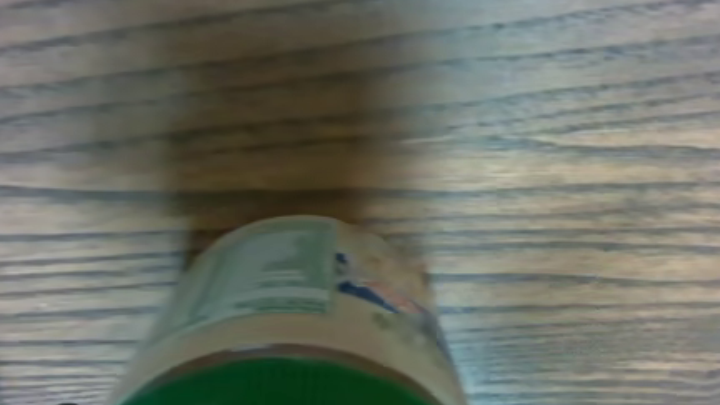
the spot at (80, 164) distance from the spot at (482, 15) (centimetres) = 10
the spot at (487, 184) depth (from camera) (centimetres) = 13
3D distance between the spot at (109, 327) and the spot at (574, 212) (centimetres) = 12
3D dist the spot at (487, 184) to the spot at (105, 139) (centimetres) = 9
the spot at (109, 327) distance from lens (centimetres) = 14
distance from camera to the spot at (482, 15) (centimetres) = 12
